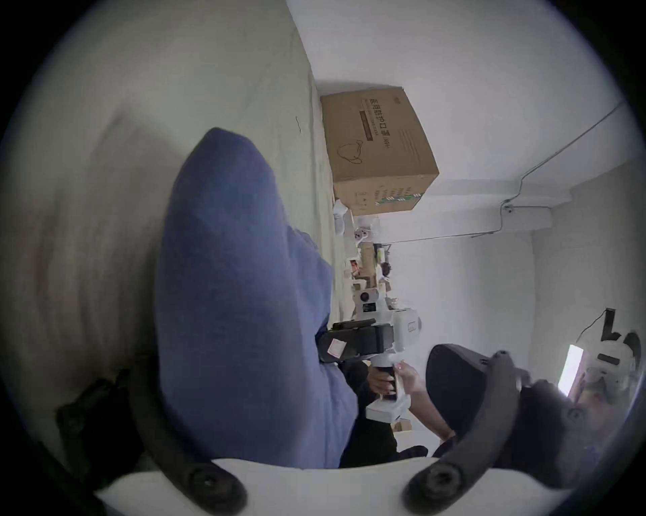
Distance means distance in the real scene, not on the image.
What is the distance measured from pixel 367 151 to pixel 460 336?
3.796 m

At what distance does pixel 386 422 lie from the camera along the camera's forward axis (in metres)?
0.233

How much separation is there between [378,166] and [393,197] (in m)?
0.269

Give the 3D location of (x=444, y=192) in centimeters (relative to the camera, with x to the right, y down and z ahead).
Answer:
(168.8, -92.2, 221.1)

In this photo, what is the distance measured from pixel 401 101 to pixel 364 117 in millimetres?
259

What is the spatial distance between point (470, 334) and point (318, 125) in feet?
13.736

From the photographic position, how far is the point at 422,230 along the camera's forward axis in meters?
3.099

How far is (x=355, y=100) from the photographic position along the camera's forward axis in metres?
0.791

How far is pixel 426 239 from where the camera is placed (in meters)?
3.166

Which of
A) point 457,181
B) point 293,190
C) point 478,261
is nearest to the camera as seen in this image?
point 293,190

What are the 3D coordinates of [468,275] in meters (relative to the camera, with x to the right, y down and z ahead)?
(2.760, 0.325, 2.958)

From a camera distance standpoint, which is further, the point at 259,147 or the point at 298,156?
the point at 298,156

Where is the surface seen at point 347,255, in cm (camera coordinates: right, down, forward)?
(13.4, -1.9, 105.7)

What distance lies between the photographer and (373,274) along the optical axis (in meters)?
1.946

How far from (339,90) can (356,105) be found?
156 millimetres

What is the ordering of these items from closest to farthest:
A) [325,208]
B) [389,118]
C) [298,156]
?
[298,156] → [325,208] → [389,118]

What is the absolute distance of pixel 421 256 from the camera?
3.166 m

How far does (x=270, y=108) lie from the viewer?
0.507 feet

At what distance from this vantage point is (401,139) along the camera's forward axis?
73.6 cm

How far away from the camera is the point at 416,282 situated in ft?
10.344

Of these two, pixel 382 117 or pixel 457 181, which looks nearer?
pixel 382 117

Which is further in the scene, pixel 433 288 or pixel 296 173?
pixel 433 288

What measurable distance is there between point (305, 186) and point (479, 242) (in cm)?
411.0
